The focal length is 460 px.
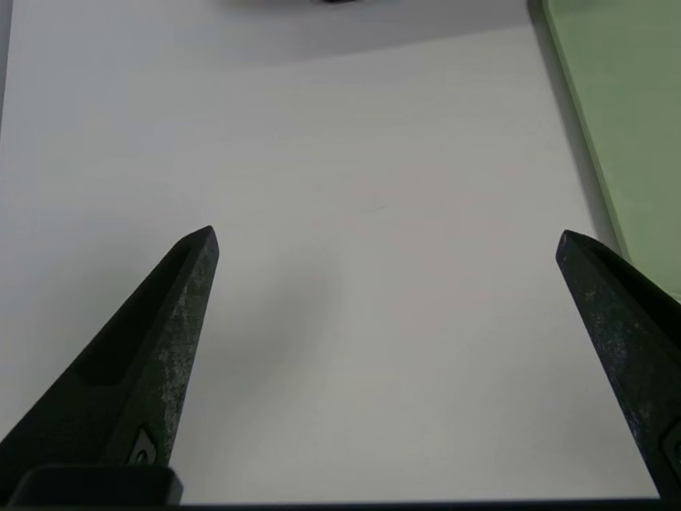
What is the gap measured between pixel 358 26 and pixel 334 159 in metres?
0.117

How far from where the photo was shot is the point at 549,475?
255 millimetres

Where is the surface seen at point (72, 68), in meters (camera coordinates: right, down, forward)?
(-0.215, -0.150, 0.372)

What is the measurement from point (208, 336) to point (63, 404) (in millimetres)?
232

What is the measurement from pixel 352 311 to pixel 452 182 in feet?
0.366

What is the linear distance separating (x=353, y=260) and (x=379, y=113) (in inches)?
4.45

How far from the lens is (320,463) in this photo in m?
0.269

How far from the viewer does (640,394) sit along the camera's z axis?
3.41 inches

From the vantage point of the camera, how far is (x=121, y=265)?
31.8cm

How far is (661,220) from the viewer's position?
0.947 ft

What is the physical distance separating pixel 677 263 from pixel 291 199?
0.832ft

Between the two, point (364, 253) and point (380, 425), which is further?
point (364, 253)

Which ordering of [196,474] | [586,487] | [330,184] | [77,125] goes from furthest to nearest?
[77,125] → [330,184] → [196,474] → [586,487]

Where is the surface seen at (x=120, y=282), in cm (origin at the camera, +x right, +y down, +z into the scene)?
(-14.9, 1.9, 31.5)

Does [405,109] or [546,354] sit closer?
[546,354]

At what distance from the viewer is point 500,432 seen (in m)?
0.264

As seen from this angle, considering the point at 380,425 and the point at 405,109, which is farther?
the point at 405,109

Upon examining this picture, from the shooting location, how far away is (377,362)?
0.282m

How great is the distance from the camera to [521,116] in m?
0.322

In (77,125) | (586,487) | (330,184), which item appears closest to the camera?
(586,487)

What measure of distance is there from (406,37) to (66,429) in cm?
35.5

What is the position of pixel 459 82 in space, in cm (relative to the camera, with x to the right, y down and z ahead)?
(8.8, -12.7, 33.4)

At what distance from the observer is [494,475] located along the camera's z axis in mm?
258
